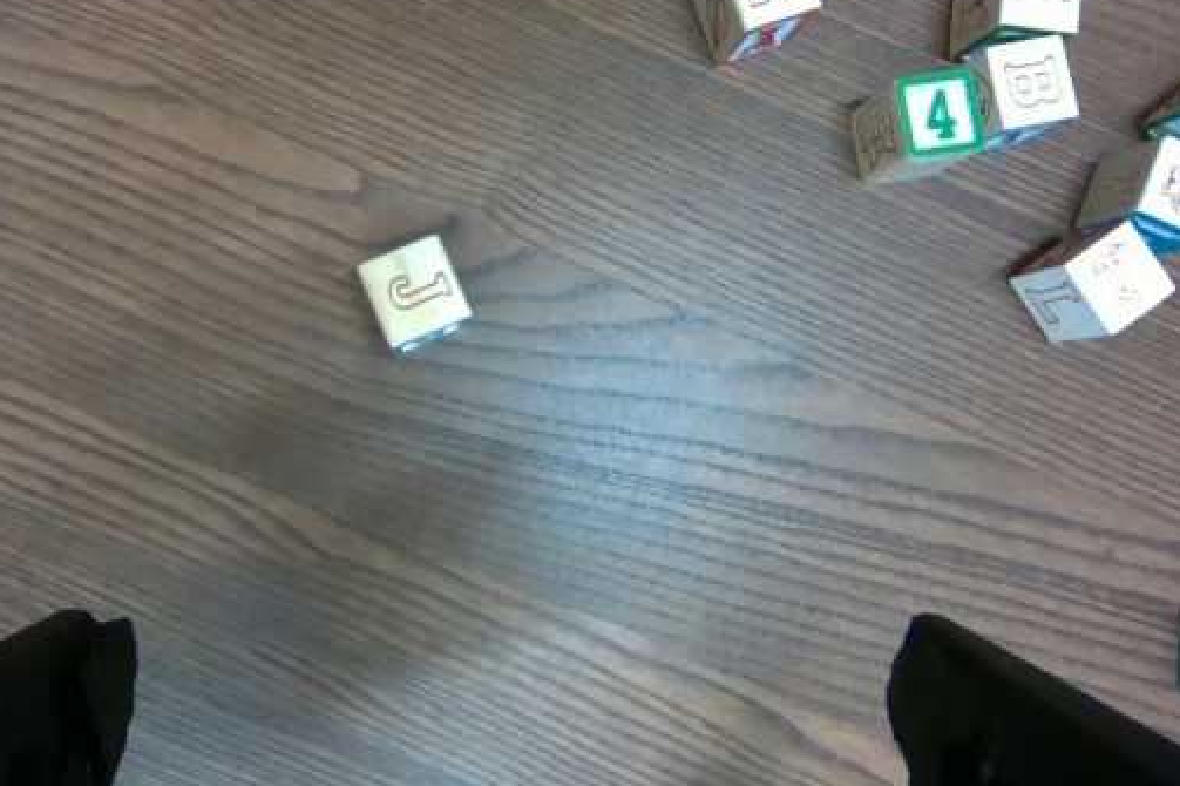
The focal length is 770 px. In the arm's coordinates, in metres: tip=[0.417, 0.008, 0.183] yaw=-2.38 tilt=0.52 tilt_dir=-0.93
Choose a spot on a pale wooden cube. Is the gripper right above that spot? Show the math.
Pale wooden cube: at (411, 282)
Spot straight below the gripper: (444, 511)
Offset right in the image ≈ -0.013 m
Offset up in the image ≈ 0.080 m
Image right, in the arm's axes = (cos(yaw), sin(yaw)) = (cos(-2.38), sin(-2.38)) = (-0.724, -0.690)
Image up, in the arm's axes = (-sin(yaw), cos(yaw)) = (0.690, -0.724)
Move = offset right × image right + offset up × image up = -0.013 × (-0.724, -0.690) + 0.080 × (0.690, -0.724) = (0.065, -0.049) m
New position = tip + move = (0.417, 0.008) + (0.065, -0.049) = (0.482, -0.041) m
Length of the move = √(0.065² + (-0.049)²) = 0.081 m
Lined up (within 0.02 m)? 0.081 ≥ 0.02, so no
